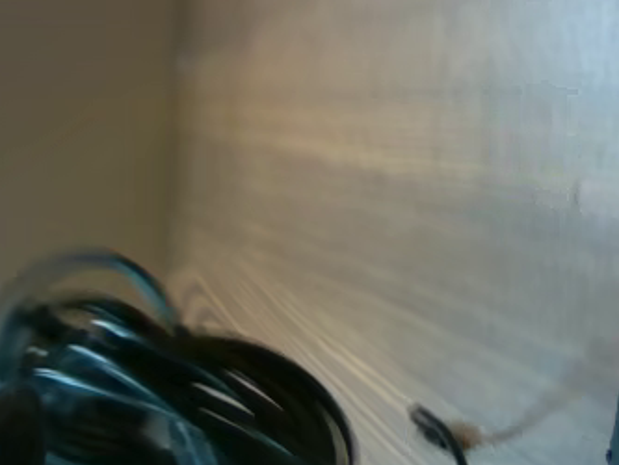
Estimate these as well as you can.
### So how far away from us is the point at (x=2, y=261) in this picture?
Around 0.82 m.

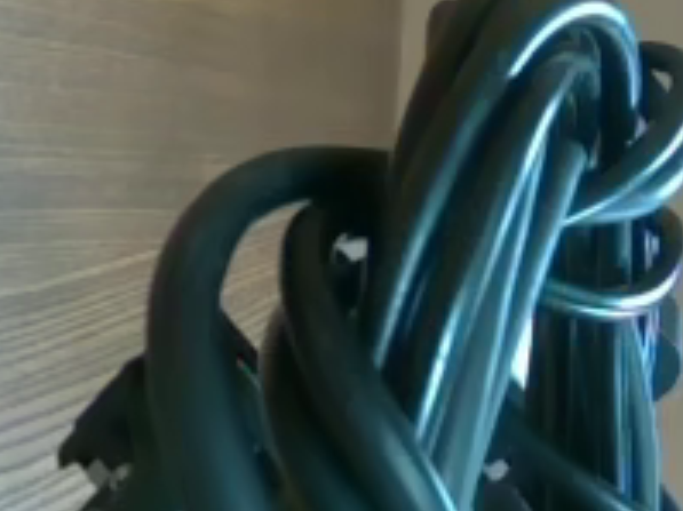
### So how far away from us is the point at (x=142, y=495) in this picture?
Around 0.24 m.

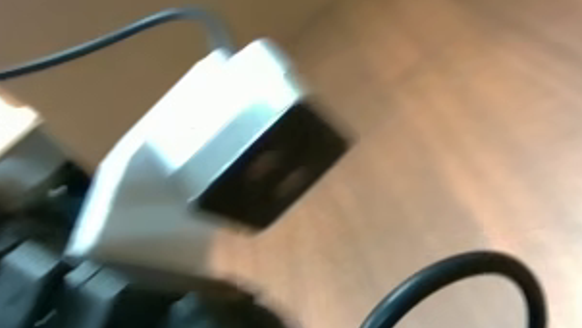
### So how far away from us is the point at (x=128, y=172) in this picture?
Around 0.16 m.

